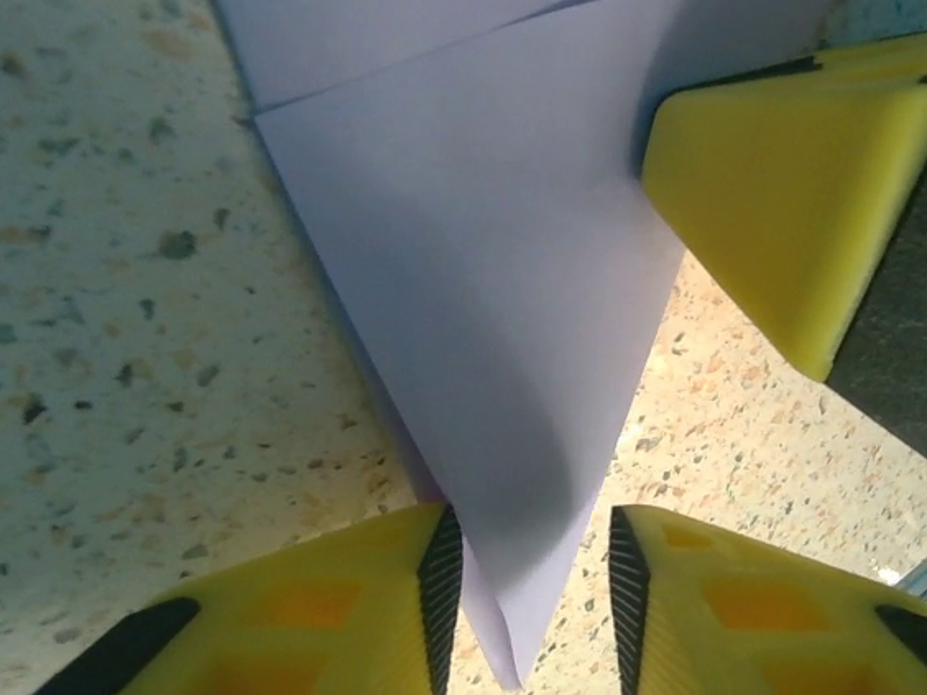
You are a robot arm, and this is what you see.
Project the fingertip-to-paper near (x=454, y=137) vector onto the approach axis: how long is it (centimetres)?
Around 1.4 centimeters
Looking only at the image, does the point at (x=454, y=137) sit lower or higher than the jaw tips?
Higher
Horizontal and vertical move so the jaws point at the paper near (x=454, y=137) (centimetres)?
1.1 centimeters left, then 5.4 centimeters up
